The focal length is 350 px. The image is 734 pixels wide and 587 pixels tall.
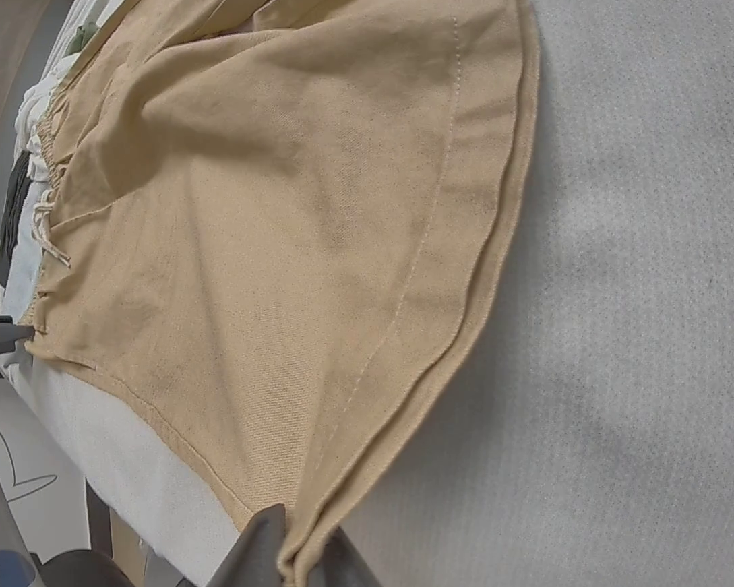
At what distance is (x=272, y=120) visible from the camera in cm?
12.6

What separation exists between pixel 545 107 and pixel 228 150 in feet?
0.40

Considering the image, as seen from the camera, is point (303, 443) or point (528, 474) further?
point (303, 443)

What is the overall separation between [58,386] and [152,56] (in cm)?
33.3

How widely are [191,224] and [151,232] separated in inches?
1.88

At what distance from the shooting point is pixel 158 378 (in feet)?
0.53

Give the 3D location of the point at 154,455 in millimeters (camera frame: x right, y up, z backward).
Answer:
(-125, -98, -170)

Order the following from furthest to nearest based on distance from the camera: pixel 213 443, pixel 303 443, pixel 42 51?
pixel 42 51 > pixel 213 443 > pixel 303 443

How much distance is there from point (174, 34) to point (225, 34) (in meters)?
0.03

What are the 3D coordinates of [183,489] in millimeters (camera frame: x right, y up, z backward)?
(-96, -107, -154)

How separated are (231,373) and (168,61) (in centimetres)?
17.1

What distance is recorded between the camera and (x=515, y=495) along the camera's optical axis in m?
0.09

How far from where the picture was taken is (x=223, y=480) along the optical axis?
5.05 inches

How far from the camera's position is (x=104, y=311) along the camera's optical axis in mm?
196

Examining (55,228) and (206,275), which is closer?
(206,275)

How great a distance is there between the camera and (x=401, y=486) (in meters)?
0.10

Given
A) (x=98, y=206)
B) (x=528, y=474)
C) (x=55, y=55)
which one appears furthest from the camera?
(x=55, y=55)

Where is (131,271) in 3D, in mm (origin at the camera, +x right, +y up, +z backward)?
(-144, 17, -184)

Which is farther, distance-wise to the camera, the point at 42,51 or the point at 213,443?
the point at 42,51

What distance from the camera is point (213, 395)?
0.14m

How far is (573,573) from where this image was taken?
0.07 m

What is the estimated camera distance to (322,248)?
0.401ft

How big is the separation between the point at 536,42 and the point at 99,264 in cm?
28.7
